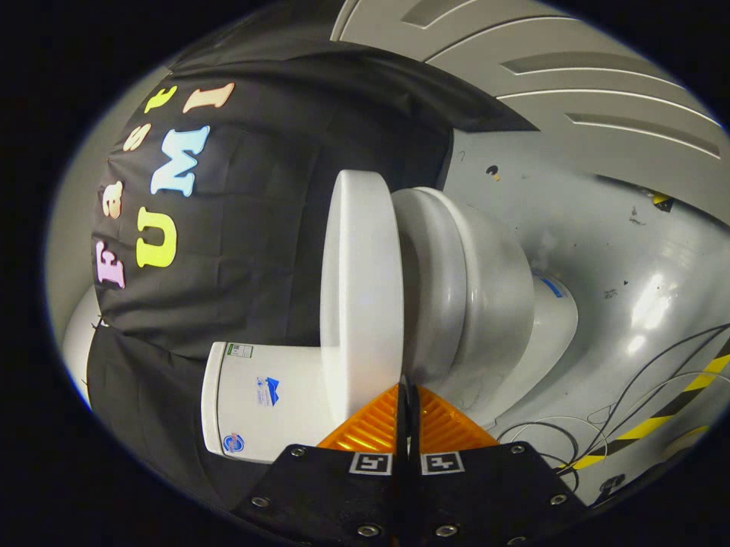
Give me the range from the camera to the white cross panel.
I can't answer that: there isn't a white cross panel in the photo.
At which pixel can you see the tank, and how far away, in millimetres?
[261, 399], 406 millimeters
